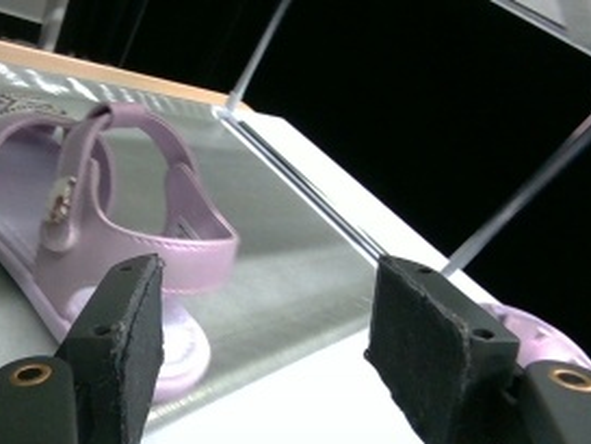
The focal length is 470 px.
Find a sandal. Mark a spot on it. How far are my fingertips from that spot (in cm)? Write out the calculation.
Where the fingertips would meet: pixel (267, 291), depth ≈ 11.4 cm
Sandal: pixel (16, 157), depth ≈ 21.5 cm
Ahead = object depth - fingertip depth = 21.5 - 11.4 = 10.1 cm
Right of the fingertips ≈ -10.7 cm
Down from the fingertips ≈ -5.5 cm
Straight-line distance = √(ahead² + right² + down²) = √(10.1² + (-10.7)² + (-5.5)²) = 15.7 cm
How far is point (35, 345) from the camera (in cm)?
16.7
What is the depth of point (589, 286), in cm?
102.3
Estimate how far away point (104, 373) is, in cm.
7.0
